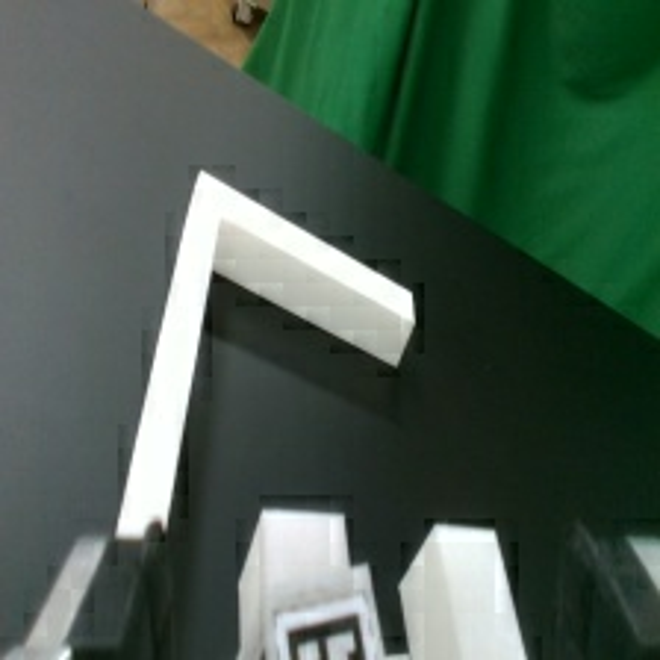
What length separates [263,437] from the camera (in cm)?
30.0

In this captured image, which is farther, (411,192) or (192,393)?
(411,192)

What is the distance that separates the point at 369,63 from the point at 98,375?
63.3 centimetres

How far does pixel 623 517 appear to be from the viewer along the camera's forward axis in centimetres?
42.6

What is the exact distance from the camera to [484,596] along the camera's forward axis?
0.181m

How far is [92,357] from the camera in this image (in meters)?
0.274

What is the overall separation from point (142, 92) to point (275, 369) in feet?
0.593

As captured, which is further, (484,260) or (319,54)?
(319,54)

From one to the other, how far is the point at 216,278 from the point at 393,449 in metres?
0.147

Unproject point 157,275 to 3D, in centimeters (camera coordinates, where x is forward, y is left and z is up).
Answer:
(31.7, 12.0, 1.9)

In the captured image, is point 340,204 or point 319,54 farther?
point 319,54

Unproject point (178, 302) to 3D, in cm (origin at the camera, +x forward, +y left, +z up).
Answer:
(27.3, 9.2, 0.7)

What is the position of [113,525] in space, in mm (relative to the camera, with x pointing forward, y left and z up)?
(241, 114, -59)

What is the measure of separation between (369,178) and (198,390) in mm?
247

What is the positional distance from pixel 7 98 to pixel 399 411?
30.7 cm

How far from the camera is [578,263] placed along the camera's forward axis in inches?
38.30

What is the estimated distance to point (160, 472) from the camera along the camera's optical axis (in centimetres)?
22.8

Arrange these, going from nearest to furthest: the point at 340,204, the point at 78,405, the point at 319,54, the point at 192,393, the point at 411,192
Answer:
the point at 78,405
the point at 192,393
the point at 340,204
the point at 411,192
the point at 319,54

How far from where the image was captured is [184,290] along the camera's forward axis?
10.97 inches

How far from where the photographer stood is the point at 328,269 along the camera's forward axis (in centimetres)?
34.1

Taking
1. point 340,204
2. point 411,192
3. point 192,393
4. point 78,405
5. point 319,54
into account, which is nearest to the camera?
point 78,405

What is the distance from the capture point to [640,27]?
0.794m

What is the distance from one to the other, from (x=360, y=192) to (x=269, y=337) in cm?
16.6
